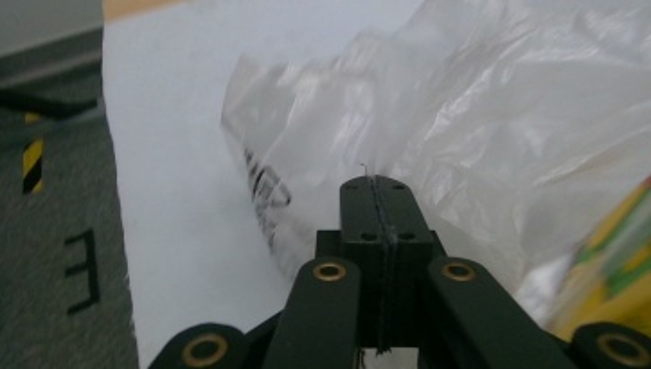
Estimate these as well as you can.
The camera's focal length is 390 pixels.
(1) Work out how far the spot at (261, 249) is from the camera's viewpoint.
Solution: ~19.7 centimetres
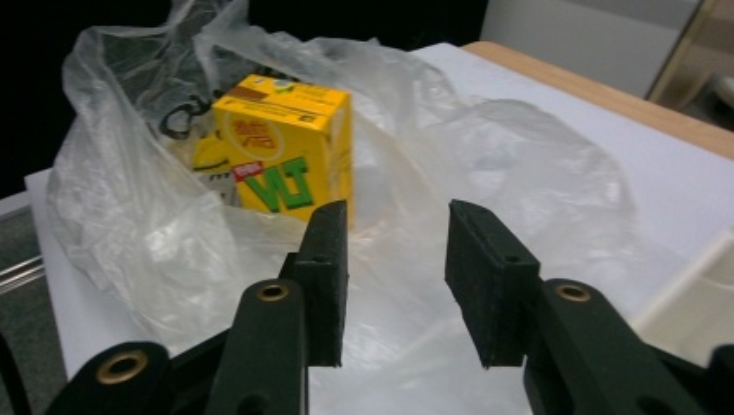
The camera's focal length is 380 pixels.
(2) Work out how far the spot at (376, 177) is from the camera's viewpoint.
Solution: ~28.0 centimetres
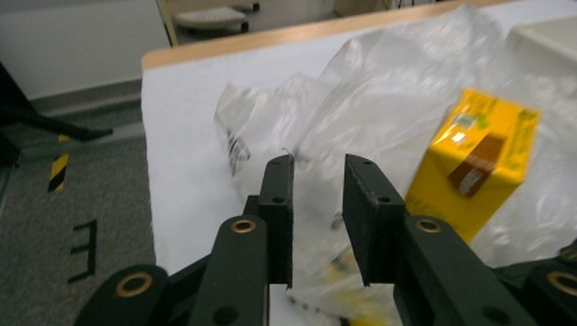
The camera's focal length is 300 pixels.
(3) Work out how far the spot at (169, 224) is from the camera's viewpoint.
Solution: ~23.3 centimetres
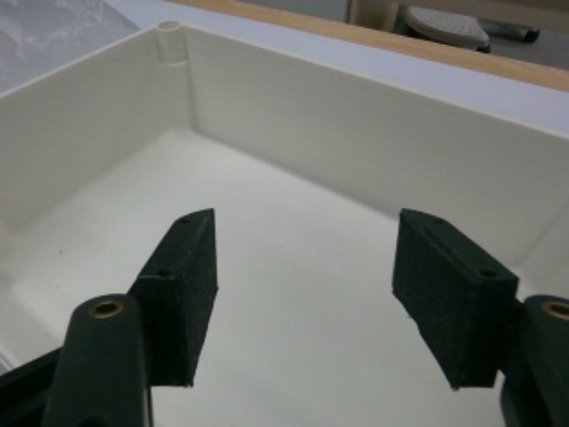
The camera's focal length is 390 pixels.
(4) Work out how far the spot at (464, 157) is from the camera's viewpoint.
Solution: ~20.3 centimetres
